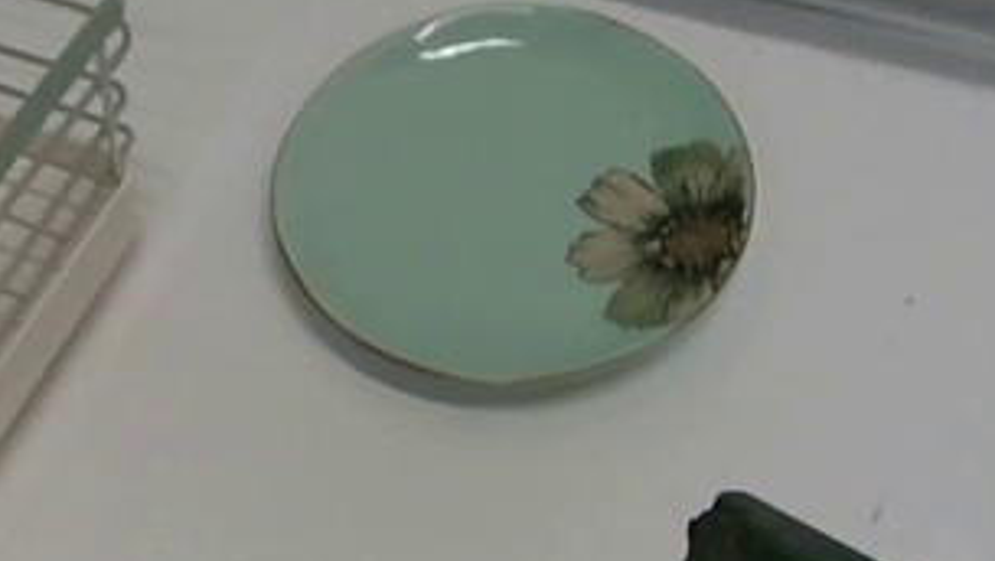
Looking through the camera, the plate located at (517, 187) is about 22in away.
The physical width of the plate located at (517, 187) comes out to 8in.
